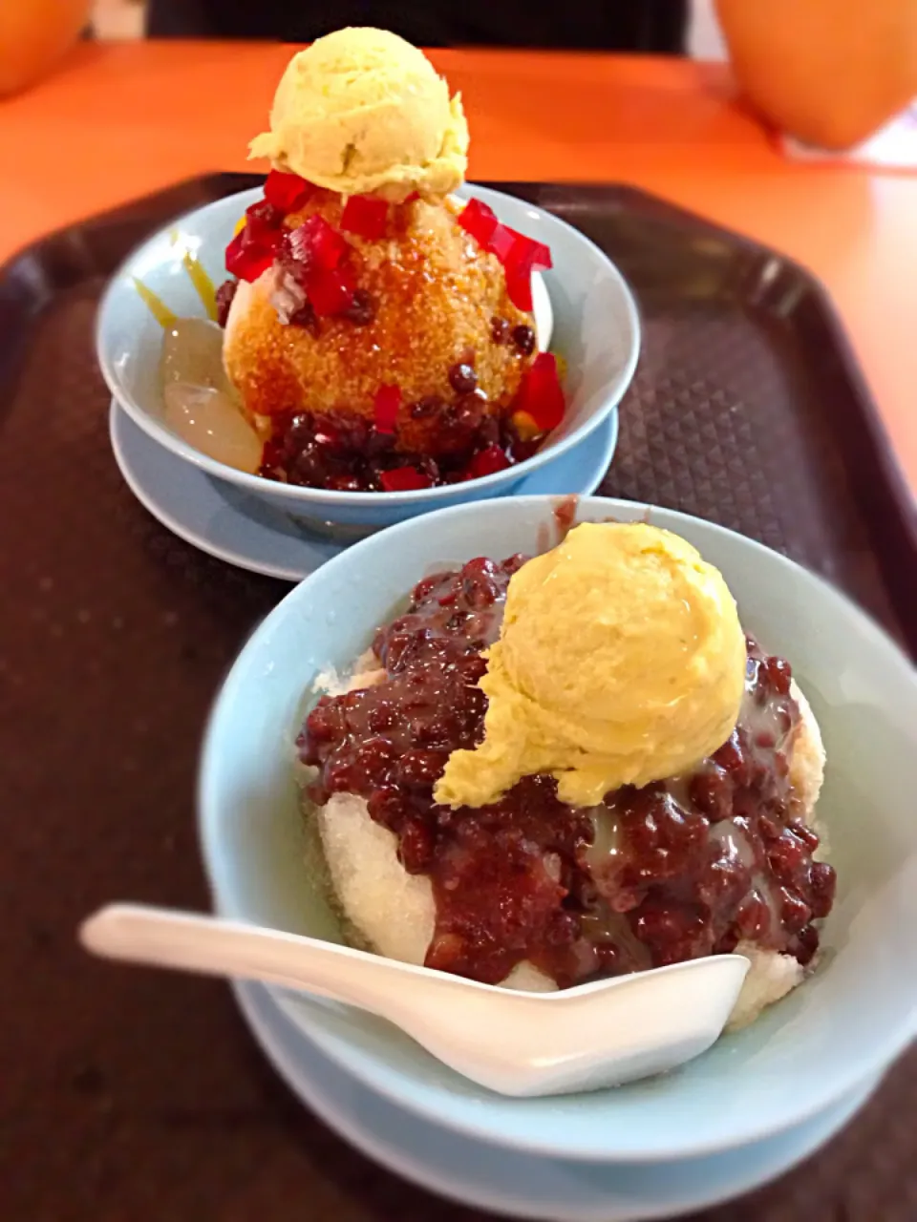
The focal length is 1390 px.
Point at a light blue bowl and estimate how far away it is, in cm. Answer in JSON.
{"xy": [573, 336], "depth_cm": 43.4}
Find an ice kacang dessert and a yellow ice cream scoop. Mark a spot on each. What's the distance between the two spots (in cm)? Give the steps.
Ice kacang dessert: pixel (572, 776), depth ~ 27.7 cm
Yellow ice cream scoop: pixel (606, 670), depth ~ 26.6 cm
Difference across the image ~ 2.2 cm
Depth difference = 27.7 - 26.6 = 1.1 cm
Distance = sqrt(difference across the image**2 + depth difference**2) = sqrt(2.2**2 + 1.1**2) = 2.5 cm
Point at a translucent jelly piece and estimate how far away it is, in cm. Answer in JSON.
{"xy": [212, 426], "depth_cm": 40.8}
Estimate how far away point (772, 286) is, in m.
0.471
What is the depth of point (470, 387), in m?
0.393
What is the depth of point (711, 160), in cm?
54.9
